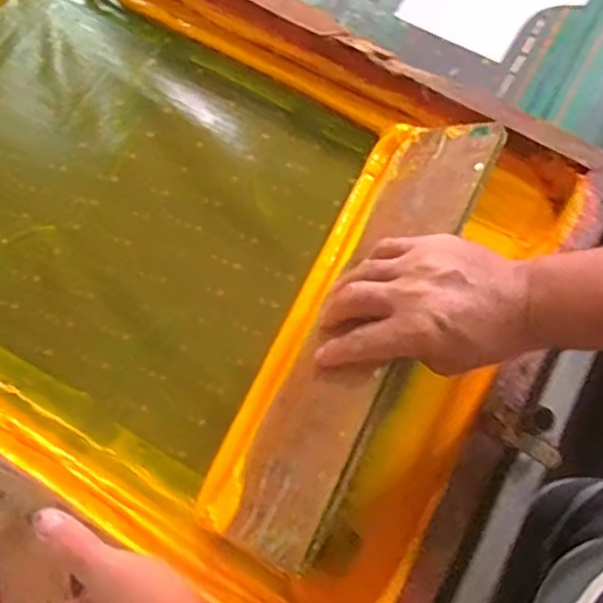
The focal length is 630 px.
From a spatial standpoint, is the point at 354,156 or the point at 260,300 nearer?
the point at 260,300

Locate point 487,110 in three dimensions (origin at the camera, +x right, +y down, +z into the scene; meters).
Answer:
(0.172, -0.176, 0.576)

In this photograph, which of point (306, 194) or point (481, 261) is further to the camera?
point (306, 194)

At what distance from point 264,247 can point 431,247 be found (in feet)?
0.57

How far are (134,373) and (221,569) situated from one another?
0.17 m

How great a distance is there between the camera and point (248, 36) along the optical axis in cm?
63.8

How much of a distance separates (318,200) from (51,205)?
0.25 metres

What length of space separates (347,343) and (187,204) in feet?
0.74

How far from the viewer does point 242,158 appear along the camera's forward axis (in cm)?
59.5

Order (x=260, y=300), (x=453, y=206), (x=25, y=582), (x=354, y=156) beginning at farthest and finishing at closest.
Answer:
(x=354, y=156) > (x=260, y=300) > (x=453, y=206) > (x=25, y=582)

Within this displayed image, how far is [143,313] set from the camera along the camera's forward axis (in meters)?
0.54

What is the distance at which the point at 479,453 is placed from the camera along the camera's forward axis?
1.569 ft

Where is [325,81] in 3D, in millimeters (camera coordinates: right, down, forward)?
(24, -221, 628)

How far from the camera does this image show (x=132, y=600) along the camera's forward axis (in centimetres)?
37.1

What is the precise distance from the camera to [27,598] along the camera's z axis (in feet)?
1.33

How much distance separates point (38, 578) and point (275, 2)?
53.2cm

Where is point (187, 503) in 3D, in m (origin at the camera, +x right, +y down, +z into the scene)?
(-0.090, 0.159, 0.491)

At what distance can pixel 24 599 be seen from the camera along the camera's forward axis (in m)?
0.41

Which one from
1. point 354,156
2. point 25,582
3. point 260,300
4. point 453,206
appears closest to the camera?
point 25,582

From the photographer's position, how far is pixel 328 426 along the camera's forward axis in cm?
44.4

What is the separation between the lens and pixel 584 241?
21.05 inches

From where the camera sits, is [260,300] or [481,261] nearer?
[481,261]

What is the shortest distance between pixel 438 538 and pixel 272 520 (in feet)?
0.41
